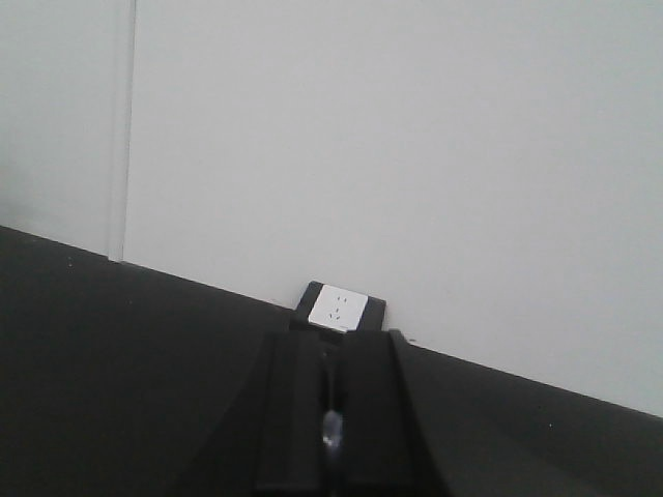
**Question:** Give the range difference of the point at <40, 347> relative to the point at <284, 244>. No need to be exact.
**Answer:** -25 centimeters.

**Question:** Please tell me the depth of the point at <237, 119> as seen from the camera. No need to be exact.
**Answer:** 94 centimeters.

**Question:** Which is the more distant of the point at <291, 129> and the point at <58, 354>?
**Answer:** The point at <291, 129>.

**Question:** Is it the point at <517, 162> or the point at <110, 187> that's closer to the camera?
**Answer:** The point at <517, 162>.

